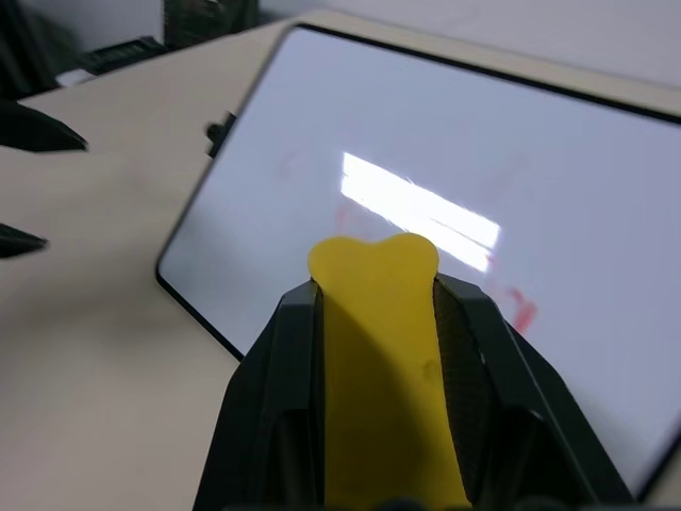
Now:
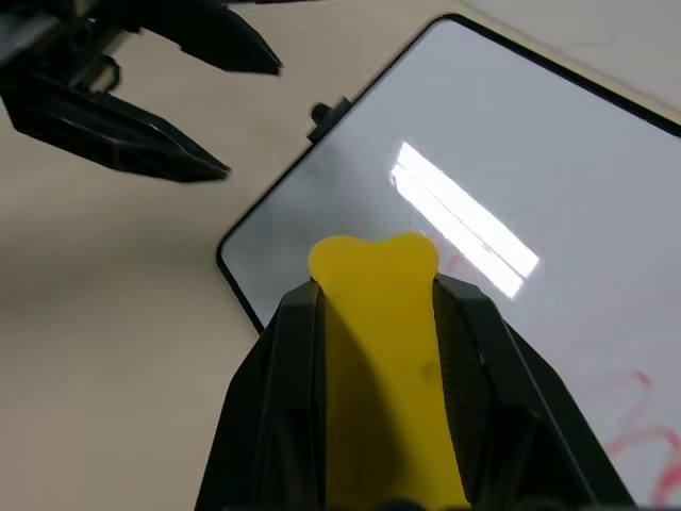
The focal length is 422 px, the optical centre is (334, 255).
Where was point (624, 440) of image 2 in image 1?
hidden
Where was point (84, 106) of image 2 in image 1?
out of view
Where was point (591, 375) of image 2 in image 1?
hidden
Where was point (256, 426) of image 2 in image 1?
on the gripper
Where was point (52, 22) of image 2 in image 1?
out of view
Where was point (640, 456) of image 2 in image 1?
hidden
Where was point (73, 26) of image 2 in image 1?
out of view
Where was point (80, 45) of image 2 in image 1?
out of view
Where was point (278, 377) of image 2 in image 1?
on the gripper
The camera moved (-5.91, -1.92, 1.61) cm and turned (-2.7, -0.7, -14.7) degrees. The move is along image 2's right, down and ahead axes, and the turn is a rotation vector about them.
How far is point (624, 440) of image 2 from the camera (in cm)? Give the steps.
Match in image 1: hidden, so can't triangulate
Depth by eye ≈ 14.8 cm
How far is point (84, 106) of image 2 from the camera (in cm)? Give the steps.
Match in image 1: out of view, so can't triangulate
Depth by eye ≈ 13.8 cm
